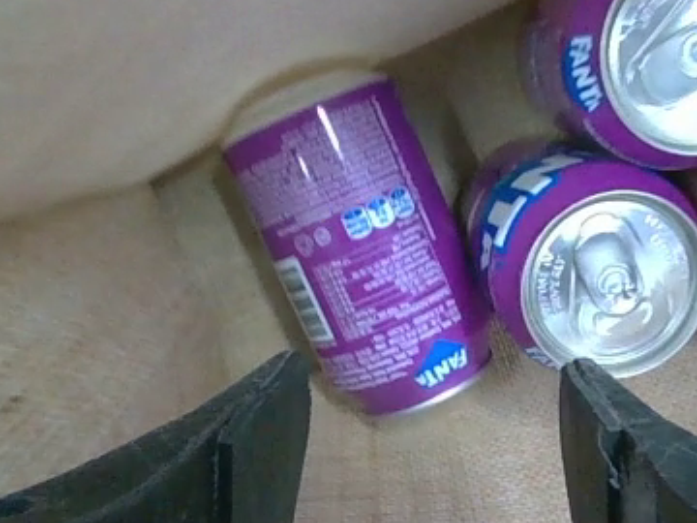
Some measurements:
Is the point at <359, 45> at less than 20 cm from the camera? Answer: no
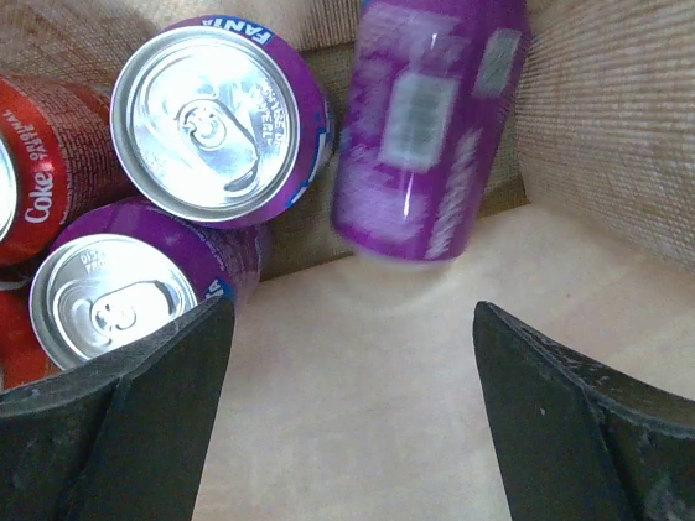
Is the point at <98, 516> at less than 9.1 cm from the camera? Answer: yes
